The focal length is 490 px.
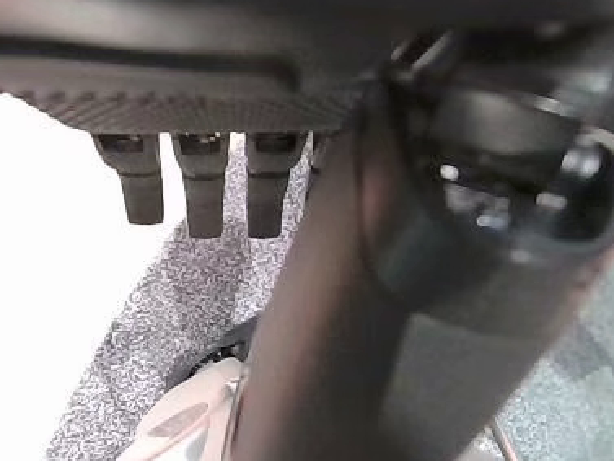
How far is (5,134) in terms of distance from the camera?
23.18 inches

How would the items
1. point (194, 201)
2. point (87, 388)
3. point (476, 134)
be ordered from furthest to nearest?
point (87, 388), point (194, 201), point (476, 134)

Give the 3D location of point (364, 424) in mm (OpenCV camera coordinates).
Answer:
(7, 24, 62)

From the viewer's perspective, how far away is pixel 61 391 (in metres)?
0.53

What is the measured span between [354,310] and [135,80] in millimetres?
39

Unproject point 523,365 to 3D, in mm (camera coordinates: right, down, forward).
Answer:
(22, 14, 54)

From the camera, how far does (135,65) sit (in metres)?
0.06

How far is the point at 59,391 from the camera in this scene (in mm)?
528

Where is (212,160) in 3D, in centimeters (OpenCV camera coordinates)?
(-2.8, -2.0, 14.2)

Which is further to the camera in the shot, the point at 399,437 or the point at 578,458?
the point at 578,458

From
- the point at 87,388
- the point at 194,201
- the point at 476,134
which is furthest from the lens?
the point at 87,388

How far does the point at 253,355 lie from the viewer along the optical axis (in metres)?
0.08

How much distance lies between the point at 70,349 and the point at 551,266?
0.59 metres

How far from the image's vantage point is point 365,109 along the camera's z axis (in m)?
0.06

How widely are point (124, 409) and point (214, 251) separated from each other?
20.9 cm

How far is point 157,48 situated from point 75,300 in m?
0.57

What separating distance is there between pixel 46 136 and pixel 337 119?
2.052ft

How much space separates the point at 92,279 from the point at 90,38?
0.56m

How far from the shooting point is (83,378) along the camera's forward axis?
0.54m

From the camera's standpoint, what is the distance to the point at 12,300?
0.54 meters

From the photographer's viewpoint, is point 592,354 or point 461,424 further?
point 592,354

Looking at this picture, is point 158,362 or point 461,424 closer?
point 461,424

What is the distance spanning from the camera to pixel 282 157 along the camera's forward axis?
0.13 metres
